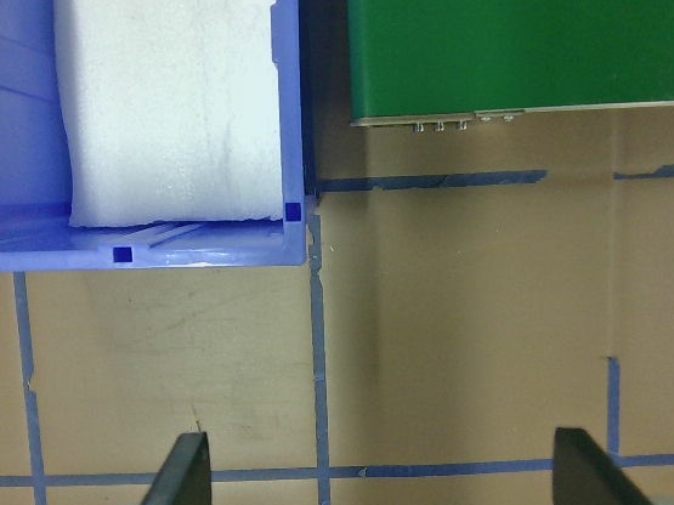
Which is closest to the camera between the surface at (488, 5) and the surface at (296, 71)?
the surface at (296, 71)

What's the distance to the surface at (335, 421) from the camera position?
around 0.467 metres

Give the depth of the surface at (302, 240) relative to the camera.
around 0.311 metres

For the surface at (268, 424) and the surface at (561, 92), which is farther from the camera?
the surface at (268, 424)

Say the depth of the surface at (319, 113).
around 0.432 metres

